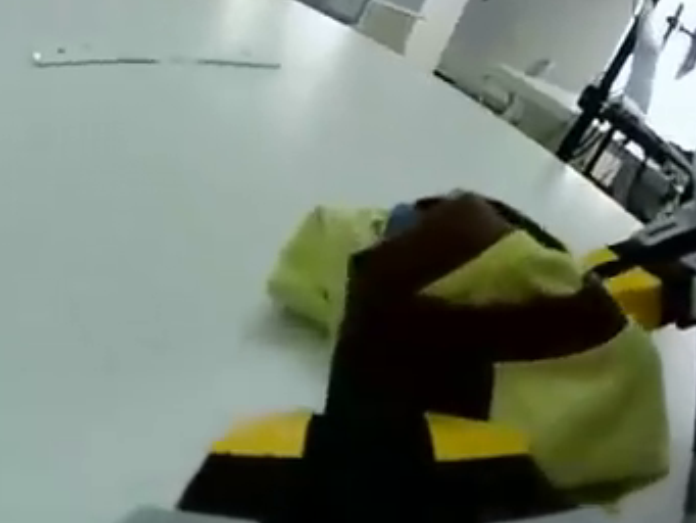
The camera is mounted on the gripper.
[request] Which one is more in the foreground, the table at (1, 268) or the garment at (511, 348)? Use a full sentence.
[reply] When the table at (1, 268) and the garment at (511, 348) are compared by distance to the camera, the closer is the garment.
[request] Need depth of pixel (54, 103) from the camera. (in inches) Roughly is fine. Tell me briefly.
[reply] The z-distance from the camera to pixel (54, 103) is 10 inches.
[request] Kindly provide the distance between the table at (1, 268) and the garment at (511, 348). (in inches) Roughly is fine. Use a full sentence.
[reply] Measured point to point, the table at (1, 268) and the garment at (511, 348) are 8 inches apart.
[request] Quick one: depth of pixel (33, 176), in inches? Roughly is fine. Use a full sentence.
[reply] From where the picture was taken, pixel (33, 176) is about 8 inches away.
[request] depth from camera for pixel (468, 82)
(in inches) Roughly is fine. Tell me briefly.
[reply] The distance from the camera to pixel (468, 82) is 188 inches.
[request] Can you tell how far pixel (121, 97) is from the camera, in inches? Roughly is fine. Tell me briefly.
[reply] The camera depth at pixel (121, 97) is 12 inches.
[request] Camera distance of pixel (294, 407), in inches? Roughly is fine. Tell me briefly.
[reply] The distance between the lens and pixel (294, 407) is 6 inches.
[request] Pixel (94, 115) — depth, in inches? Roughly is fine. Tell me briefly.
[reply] From the lens, pixel (94, 115) is about 10 inches away.
